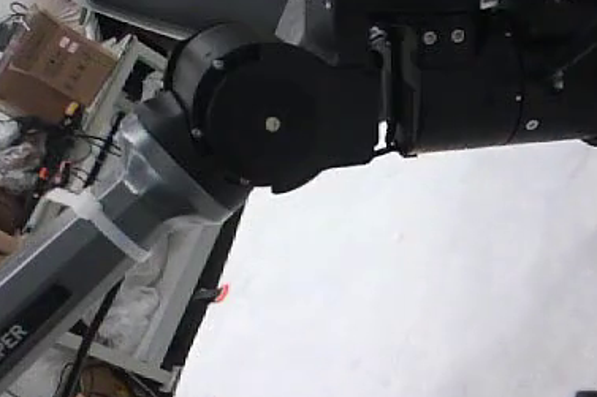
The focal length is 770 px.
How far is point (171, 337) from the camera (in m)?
2.459
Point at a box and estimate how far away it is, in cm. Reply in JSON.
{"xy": [51, 70], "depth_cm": 222.4}
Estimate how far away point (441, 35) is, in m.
0.289
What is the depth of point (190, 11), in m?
1.327
